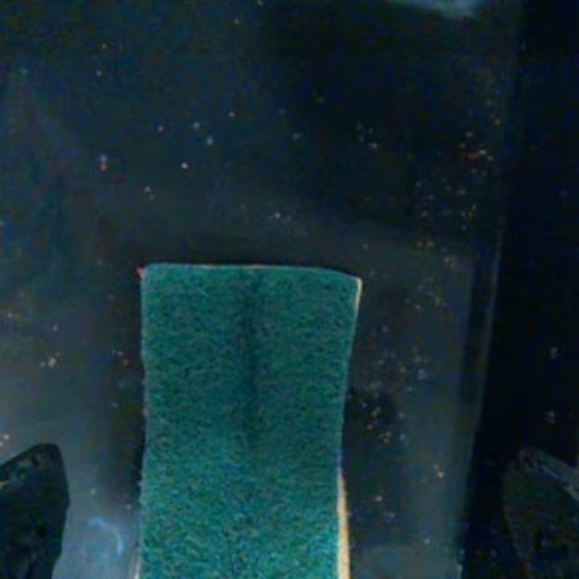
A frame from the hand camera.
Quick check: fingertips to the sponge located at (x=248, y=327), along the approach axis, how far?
2.1 inches

